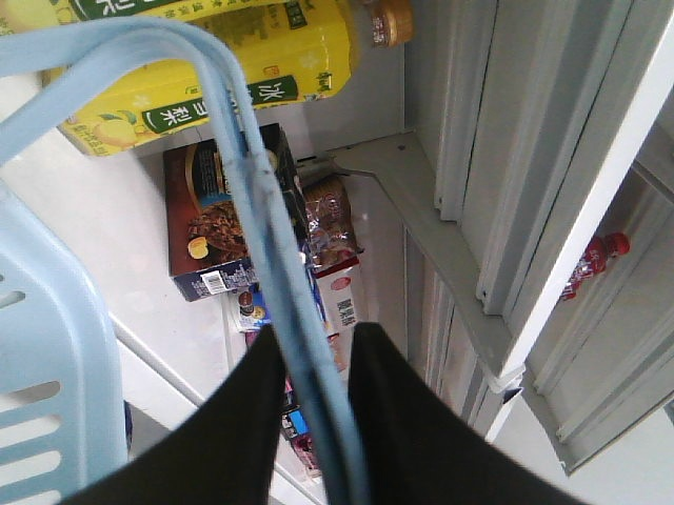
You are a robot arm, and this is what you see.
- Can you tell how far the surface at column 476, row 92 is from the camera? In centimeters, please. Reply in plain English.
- The camera sees the surface at column 476, row 92 at a depth of 44.7 centimeters.
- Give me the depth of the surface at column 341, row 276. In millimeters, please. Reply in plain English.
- Along the camera's viewing axis, the surface at column 341, row 276 is 864 millimeters out.
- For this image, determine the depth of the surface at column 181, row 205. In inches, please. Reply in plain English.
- The surface at column 181, row 205 is at a depth of 19.1 inches.
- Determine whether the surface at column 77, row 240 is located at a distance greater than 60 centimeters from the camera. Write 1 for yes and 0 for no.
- 0
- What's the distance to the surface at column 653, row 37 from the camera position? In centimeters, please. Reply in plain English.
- The surface at column 653, row 37 has a depth from the camera of 21.4 centimeters.
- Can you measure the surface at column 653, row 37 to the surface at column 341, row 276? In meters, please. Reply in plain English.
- Taking depth into account, the surface at column 653, row 37 and the surface at column 341, row 276 are 0.675 meters apart.
